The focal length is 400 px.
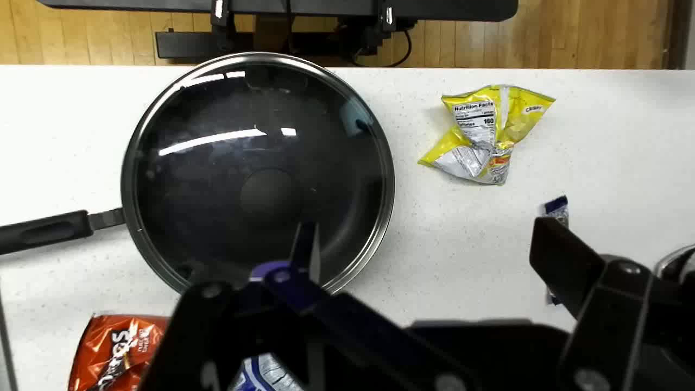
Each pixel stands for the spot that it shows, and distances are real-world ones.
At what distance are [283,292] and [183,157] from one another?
0.386m

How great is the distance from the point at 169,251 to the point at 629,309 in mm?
431

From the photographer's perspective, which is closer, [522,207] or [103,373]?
[103,373]

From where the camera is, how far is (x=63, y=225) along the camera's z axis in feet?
1.189

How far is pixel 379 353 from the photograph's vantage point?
0.076m

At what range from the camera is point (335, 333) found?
8.3 cm

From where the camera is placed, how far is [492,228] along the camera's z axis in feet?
1.853

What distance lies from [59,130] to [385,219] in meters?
0.361

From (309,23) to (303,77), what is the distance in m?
0.854

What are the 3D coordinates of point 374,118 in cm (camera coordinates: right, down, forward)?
(2.5, -7.9, 43.1)

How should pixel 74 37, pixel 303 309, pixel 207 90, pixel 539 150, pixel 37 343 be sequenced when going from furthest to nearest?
pixel 74 37
pixel 539 150
pixel 37 343
pixel 207 90
pixel 303 309

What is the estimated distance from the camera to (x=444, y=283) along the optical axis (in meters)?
0.560

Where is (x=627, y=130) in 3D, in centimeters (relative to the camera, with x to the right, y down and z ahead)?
(41.6, -9.1, 59.6)

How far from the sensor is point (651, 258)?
25.53 inches

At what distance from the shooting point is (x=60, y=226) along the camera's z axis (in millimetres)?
361

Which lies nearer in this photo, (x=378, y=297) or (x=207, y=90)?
(x=207, y=90)

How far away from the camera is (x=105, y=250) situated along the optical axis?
44.4 cm
